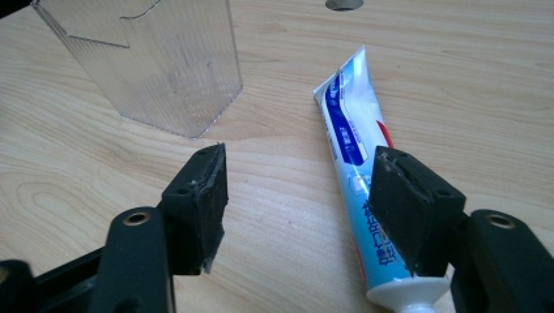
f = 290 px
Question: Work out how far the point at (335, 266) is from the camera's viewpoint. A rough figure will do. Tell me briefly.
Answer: I'd say 16 cm.

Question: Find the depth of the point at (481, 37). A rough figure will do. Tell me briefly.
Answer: 29 cm or so.

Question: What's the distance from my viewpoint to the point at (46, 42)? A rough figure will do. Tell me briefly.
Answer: Roughly 40 cm from the viewpoint.

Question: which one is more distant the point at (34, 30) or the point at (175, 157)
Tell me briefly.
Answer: The point at (34, 30) is the farther one.

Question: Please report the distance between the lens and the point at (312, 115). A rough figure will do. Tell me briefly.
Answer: Maybe 24 cm.

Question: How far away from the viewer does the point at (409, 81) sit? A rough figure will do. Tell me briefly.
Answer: Somewhere near 26 cm.

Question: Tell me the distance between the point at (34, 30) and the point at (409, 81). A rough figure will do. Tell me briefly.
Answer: Roughly 53 cm in a straight line.

